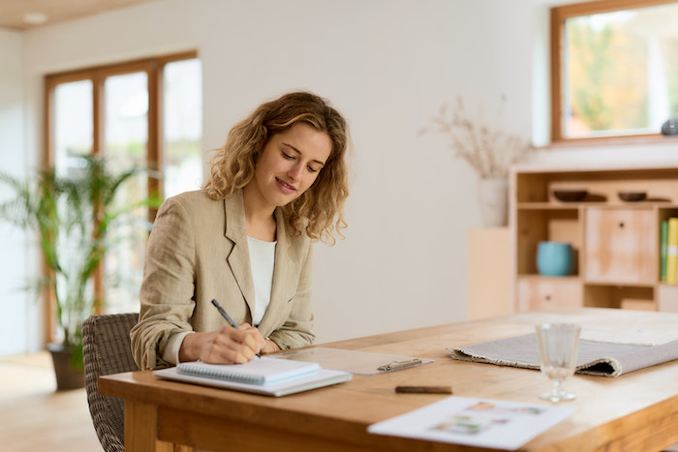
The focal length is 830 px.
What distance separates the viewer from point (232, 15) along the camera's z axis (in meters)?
6.01

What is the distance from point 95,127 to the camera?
7.30 metres

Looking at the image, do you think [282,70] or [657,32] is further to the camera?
[282,70]

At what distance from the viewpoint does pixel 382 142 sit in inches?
207

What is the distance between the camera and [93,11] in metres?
6.80

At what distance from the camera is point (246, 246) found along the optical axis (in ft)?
7.01

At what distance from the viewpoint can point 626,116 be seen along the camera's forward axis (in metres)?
4.50

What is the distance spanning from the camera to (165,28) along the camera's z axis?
6.43 m

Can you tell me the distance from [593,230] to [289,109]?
2.43m

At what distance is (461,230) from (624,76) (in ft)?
4.11

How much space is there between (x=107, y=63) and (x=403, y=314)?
3.65 m

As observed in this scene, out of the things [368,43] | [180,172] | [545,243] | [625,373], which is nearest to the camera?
[625,373]

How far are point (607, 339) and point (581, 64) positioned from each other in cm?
295

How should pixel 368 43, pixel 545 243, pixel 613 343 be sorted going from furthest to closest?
pixel 368 43
pixel 545 243
pixel 613 343

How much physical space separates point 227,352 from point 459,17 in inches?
149

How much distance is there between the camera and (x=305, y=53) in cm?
563

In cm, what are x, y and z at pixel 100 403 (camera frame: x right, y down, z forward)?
(-63, 47, 217)

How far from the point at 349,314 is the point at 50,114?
3804mm

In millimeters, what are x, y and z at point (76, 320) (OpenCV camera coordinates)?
(-1952, 705, 6133)

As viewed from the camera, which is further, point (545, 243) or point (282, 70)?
point (282, 70)

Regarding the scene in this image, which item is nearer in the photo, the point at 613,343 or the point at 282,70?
the point at 613,343

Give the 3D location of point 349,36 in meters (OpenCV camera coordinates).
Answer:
(0.07, -1.25, 5.42)

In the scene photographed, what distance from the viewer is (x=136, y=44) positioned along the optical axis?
6.64 m
